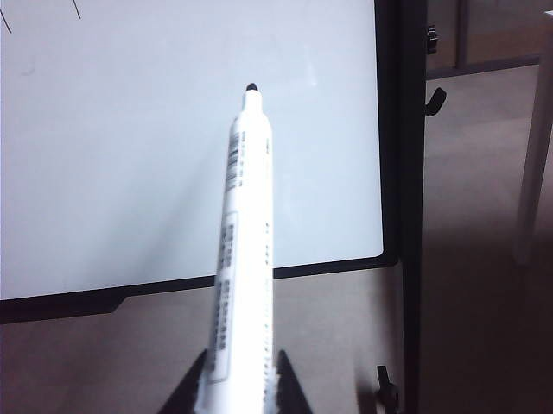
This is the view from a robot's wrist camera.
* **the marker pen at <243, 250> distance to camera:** 10.4 centimetres
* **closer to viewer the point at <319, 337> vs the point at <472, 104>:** the point at <319, 337>
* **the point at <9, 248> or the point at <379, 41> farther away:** the point at <9, 248>
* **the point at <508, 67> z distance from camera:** 281.1 centimetres
